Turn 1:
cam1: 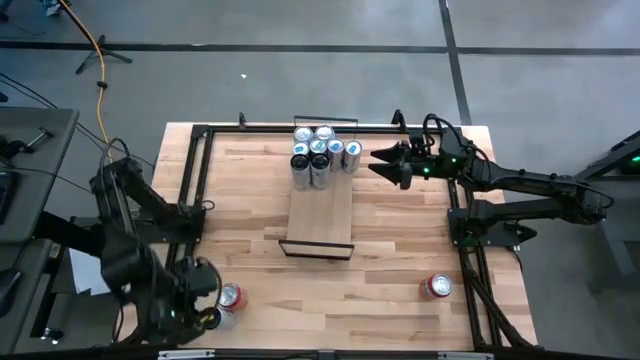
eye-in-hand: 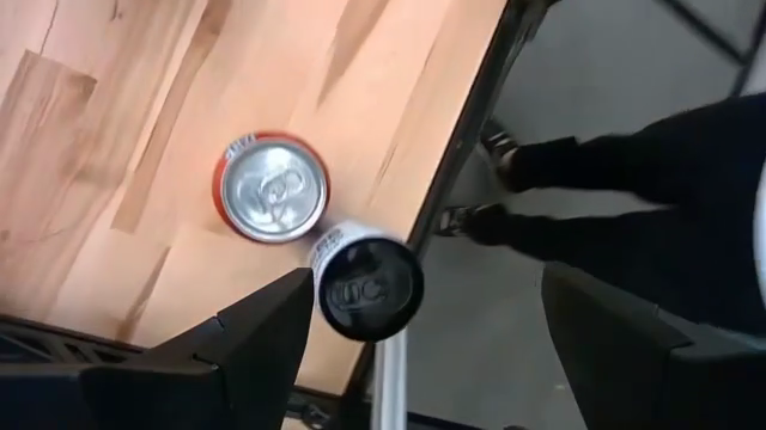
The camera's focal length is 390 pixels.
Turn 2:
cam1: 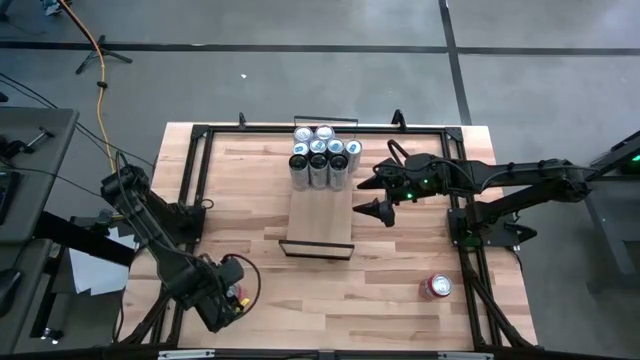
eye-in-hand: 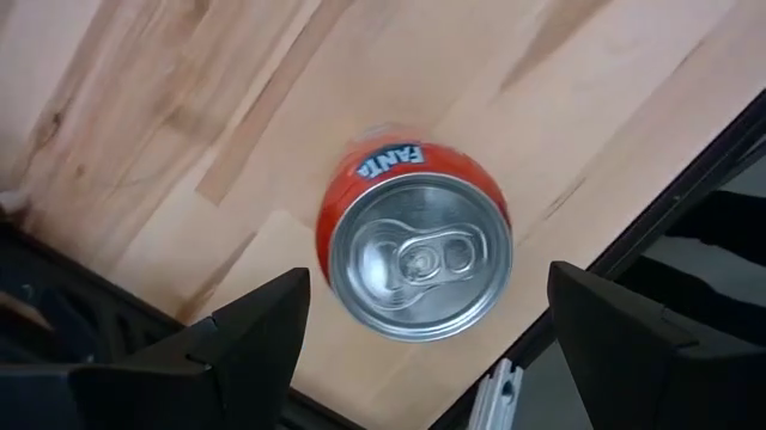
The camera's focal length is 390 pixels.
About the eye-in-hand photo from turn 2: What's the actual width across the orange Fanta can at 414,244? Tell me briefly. It measures about 0.062 m.
